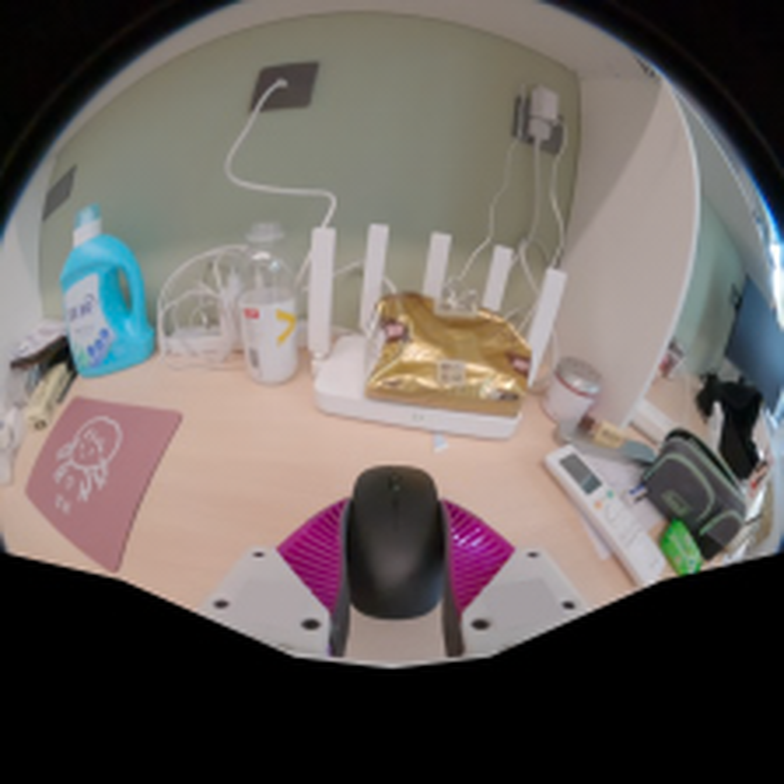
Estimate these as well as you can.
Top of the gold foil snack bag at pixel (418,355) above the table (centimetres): 12.1
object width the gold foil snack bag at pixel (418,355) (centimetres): 9.1
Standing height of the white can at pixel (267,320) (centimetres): 10.9
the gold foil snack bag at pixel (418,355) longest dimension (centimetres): 15.7
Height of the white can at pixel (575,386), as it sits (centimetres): 7.2
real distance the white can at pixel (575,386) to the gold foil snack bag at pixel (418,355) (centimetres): 20.1
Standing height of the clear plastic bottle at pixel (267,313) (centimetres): 17.8
